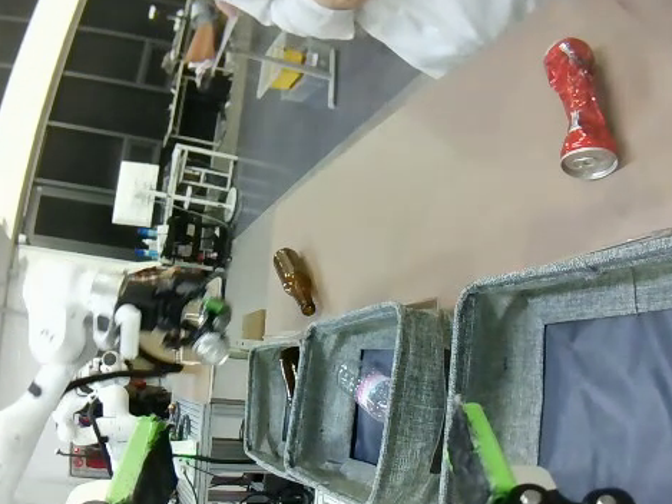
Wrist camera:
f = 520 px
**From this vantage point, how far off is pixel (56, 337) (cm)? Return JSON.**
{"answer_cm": 76.2}

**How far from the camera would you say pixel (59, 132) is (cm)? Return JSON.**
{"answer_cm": 492.8}

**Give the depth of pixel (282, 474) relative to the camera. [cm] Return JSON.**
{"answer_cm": 76.5}

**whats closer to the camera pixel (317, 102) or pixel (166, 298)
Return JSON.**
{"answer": "pixel (166, 298)"}

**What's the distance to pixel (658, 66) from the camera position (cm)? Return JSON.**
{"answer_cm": 37.2}

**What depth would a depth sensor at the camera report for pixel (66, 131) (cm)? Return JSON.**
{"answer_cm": 495.5}

